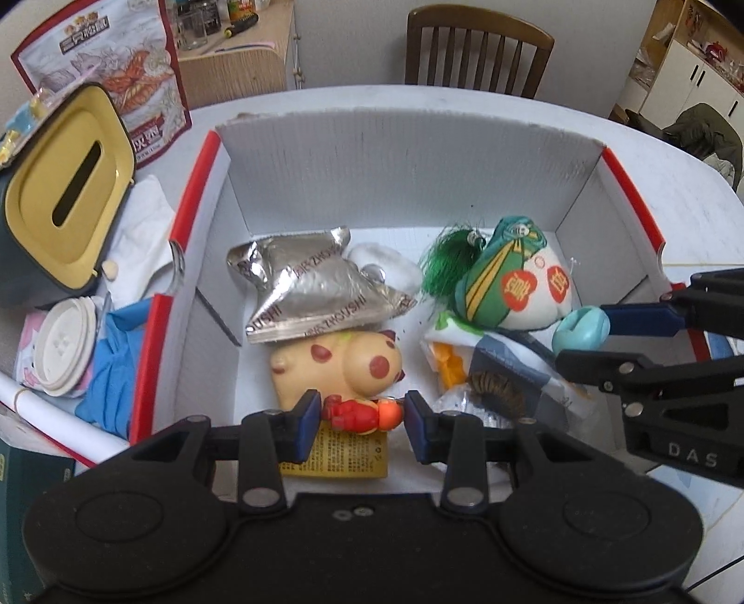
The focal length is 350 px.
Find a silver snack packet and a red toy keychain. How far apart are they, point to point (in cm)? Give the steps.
Silver snack packet: pixel (311, 292), depth ≈ 17.9 cm
Red toy keychain: pixel (357, 416), depth ≈ 13.3 cm
Difference in the image plane ≈ 5.8 cm
Depth difference = 17.9 - 13.3 = 4.6 cm
Straight-line distance = √(difference in the image plane² + depth difference²) = √(5.8² + 4.6²) = 7.4 cm
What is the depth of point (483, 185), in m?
0.229
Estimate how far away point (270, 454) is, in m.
0.075
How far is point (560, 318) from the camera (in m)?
0.166
